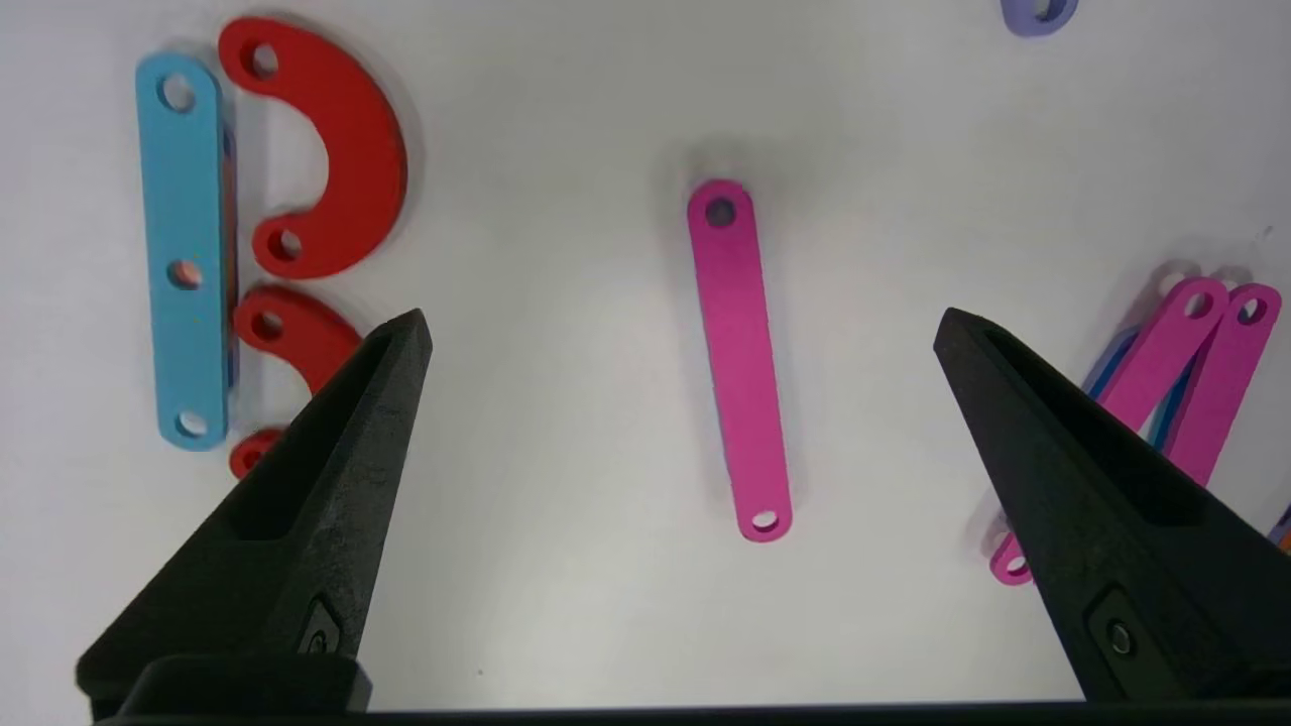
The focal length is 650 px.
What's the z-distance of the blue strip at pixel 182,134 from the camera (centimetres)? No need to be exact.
18 cm
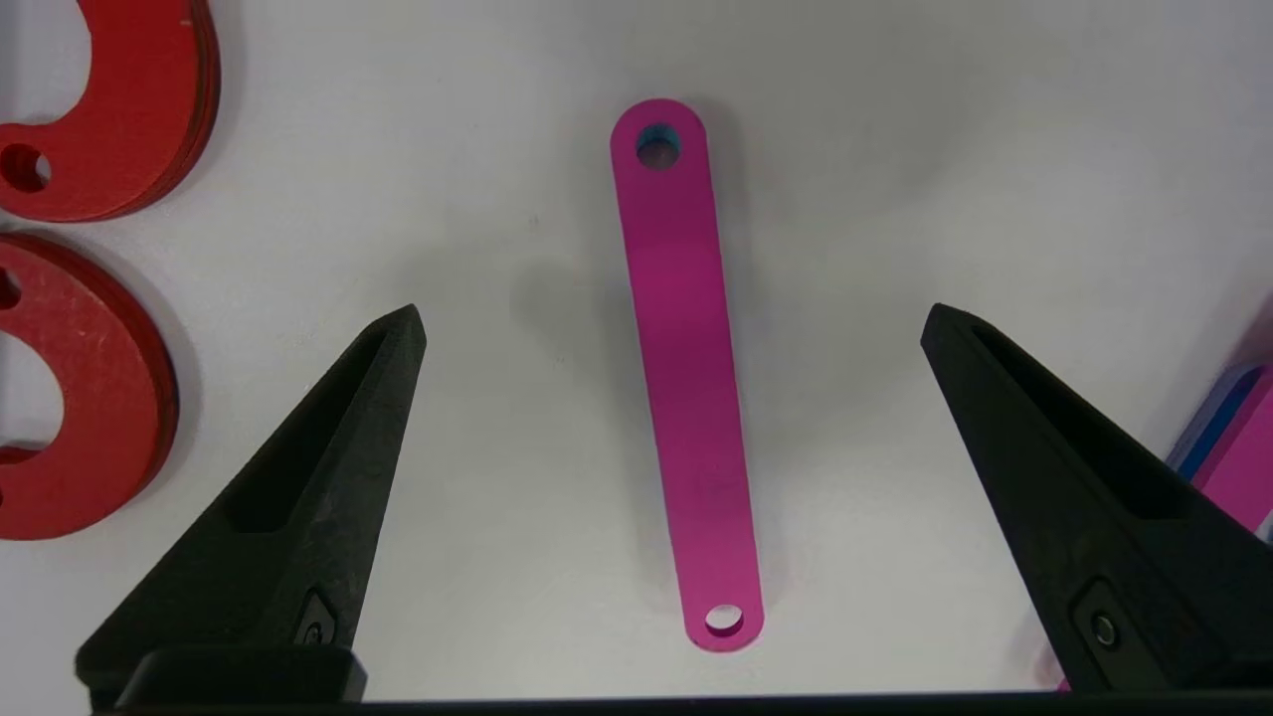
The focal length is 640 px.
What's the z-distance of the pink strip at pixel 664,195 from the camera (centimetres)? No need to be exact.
13 cm
